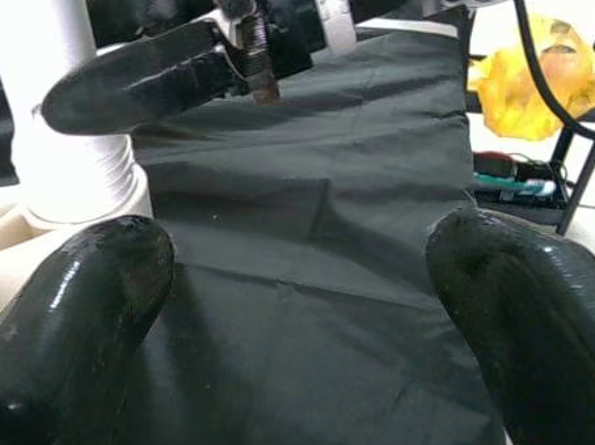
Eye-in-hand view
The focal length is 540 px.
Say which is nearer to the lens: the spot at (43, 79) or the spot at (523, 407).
The spot at (523, 407)

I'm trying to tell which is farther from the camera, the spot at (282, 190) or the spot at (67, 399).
The spot at (282, 190)

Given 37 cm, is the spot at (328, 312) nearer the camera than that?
Yes

